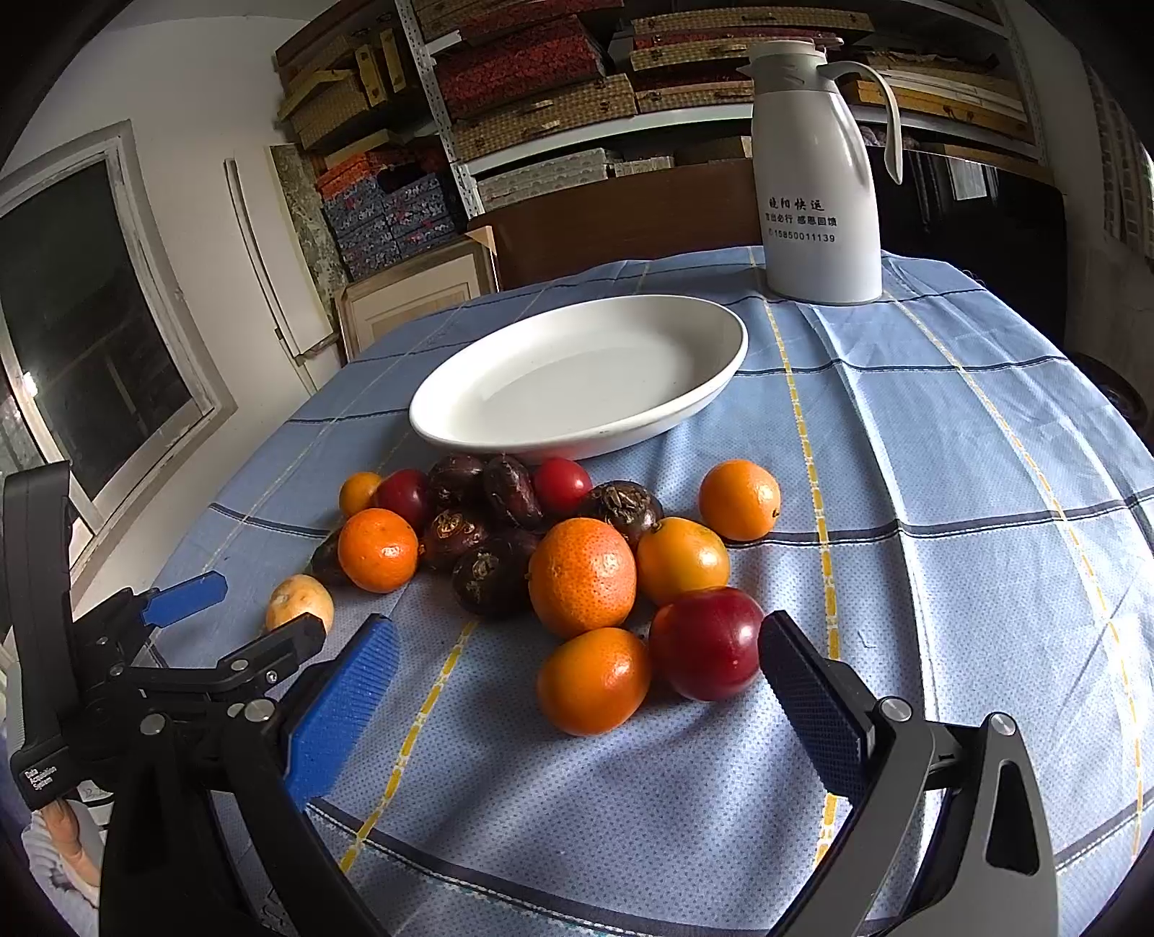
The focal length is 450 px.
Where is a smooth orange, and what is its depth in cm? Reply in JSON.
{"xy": [683, 558], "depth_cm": 15.9}
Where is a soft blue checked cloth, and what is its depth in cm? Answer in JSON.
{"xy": [947, 444], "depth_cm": 19.6}
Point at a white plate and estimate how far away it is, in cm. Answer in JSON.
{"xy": [586, 378], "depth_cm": 34.4}
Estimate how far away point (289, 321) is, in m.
1.21
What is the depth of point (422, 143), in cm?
119.0
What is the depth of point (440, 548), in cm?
21.7
